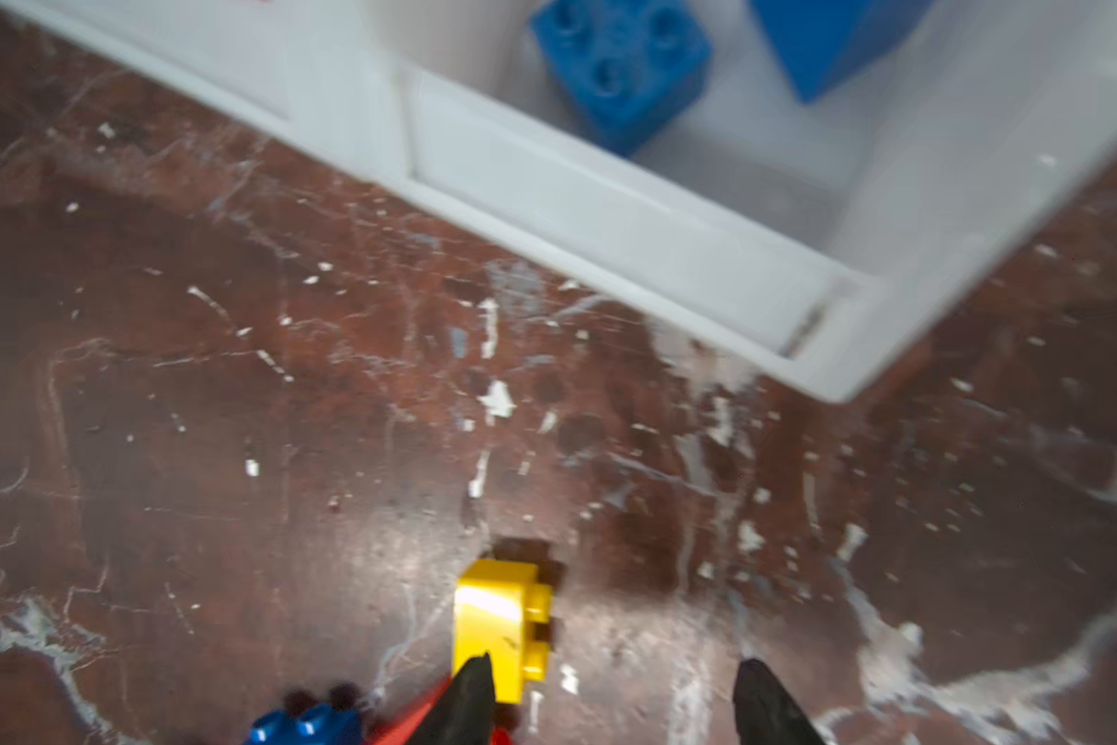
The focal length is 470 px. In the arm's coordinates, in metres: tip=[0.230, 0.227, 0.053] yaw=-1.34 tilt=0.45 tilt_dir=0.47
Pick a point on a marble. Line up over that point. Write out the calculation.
Marble: pixel (242, 421)
Where the gripper would land: (630, 584)
Offset right in the image: about -0.122 m
Offset up in the image: about 0.043 m
Image right, in the arm's axes = (cos(yaw), sin(yaw)) = (cos(-1.34), sin(-1.34)) = (0.229, -0.973)
Image up, in the arm's axes = (-sin(yaw), cos(yaw)) = (0.973, 0.229)
Move = offset right * image right + offset up * image up = -0.122 * (0.229, -0.973) + 0.043 * (0.973, 0.229) = (0.014, 0.129) m
Target = tip + move = (0.230, 0.227) + (0.014, 0.129) = (0.244, 0.356) m
Length of the move = sqrt(0.014^2 + 0.129^2) = 0.130 m
Lined up already (within 0.02 m)? 0.130 >= 0.02, so no
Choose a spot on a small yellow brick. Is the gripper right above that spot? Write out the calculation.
Small yellow brick: pixel (497, 618)
Where the gripper would land: (630, 584)
Offset right in the image: about -0.035 m
Offset up in the image: about -0.004 m
Image right, in the arm's axes = (cos(yaw), sin(yaw)) = (cos(-1.34), sin(-1.34)) = (0.229, -0.973)
Image up, in the arm's axes = (-sin(yaw), cos(yaw)) = (0.973, 0.229)
Move = offset right * image right + offset up * image up = -0.035 * (0.229, -0.973) + (-0.004) * (0.973, 0.229) = (-0.012, 0.033) m
Target = tip + move = (0.230, 0.227) + (-0.012, 0.033) = (0.218, 0.260) m
Length of the move = sqrt((-0.012)^2 + 0.033^2) = 0.035 m
Lined up (within 0.02 m)? 0.035 >= 0.02, so no
